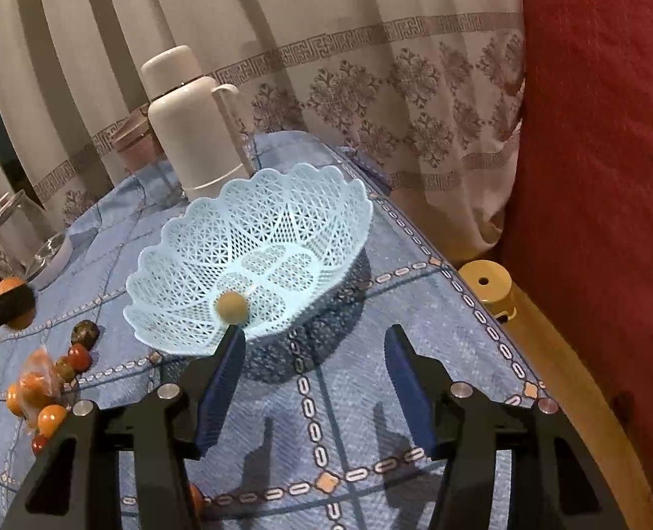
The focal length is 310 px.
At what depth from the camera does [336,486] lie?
12.9cm

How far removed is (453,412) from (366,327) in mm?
135

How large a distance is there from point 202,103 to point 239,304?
12.33 inches

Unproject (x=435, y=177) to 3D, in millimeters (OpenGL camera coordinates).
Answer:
(287, 227, -746)

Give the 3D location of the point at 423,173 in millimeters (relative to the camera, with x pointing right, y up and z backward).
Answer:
(256, 238, -751)

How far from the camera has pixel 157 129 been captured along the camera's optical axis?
378 mm

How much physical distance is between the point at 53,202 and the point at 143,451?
791mm

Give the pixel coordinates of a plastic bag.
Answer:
[39,376]

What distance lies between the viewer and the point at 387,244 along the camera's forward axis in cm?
26.5

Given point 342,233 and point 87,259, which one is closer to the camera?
point 342,233

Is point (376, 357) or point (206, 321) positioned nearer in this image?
point (376, 357)

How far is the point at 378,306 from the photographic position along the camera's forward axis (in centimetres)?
21.7

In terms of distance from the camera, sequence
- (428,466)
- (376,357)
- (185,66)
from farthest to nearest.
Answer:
(185,66)
(376,357)
(428,466)

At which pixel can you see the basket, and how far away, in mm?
[315, 198], 289 mm

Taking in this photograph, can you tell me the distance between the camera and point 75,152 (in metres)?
0.516

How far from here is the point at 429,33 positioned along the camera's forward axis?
521 millimetres

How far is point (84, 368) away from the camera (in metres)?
0.234

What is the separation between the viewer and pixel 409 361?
9.3cm

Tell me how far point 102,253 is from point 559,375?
119.5cm
